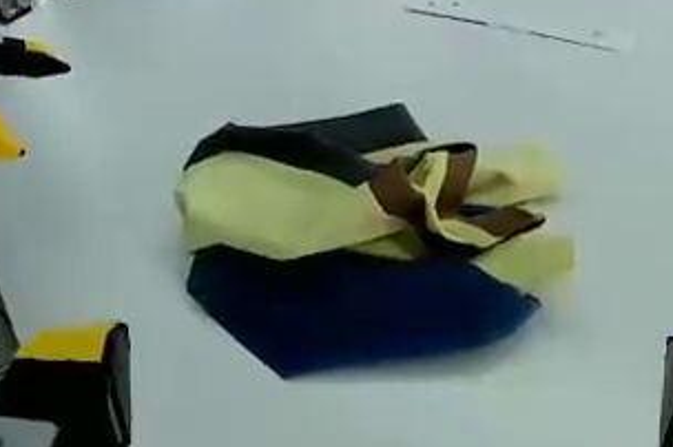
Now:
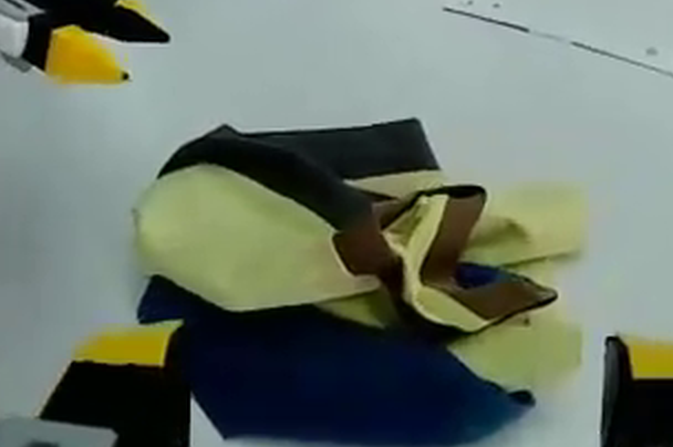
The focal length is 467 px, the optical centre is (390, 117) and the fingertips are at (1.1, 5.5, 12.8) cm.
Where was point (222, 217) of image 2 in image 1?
[261, 190]
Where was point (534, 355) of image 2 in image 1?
[536, 263]
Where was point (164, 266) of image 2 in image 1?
[222, 234]
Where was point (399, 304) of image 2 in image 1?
[424, 234]
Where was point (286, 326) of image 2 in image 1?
[326, 269]
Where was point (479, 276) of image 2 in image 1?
[481, 211]
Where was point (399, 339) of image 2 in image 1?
[426, 263]
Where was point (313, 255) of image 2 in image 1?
[350, 205]
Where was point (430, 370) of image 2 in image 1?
[457, 282]
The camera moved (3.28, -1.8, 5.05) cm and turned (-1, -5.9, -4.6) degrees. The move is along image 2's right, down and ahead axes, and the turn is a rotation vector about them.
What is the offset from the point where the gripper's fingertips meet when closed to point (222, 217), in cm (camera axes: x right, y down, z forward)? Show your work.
In image 1: (261, 190)
Lens distortion: small
Without the rotation = (261, 190) rotated by (1, 5.9, 4.6) degrees = (307, 172)
Shift in x = 307 − 222 = 85 px
Pixels from centre = 307 − 390 = -83 px
Depth = (focal length × move right − pixels from centre × move ahead) / shift = (467 × 3.28 − (-83) × 5.05) / 85 = (1531.76 − (-419.15)) / 85 = 1950.91 / 85 = 23.0 cm
Right of the camera ≈ -8.8 cm
Down from the camera ≈ 5.3 cm
From the fingertips = (right, down, depth) − fingertips = (-8.8, 5.3, 23.0) − (1.1, 5.5, 12.8) = (-9.9, -0.2, 10.2) cm
Between the fingers? no
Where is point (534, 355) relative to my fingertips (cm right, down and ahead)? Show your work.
In image 1: (536, 263)
Lens distortion: too large to triangulate
Depth by eye ≈ 15.8 cm
Right of the camera ≈ 5.6 cm
Down from the camera ≈ 9.2 cm
From the fingertips = (right, down, depth) − fingertips = (5.6, 9.2, 15.8) − (1.1, 5.5, 12.8) = (4.5, 3.7, 3.0) cm
Between the fingers? no
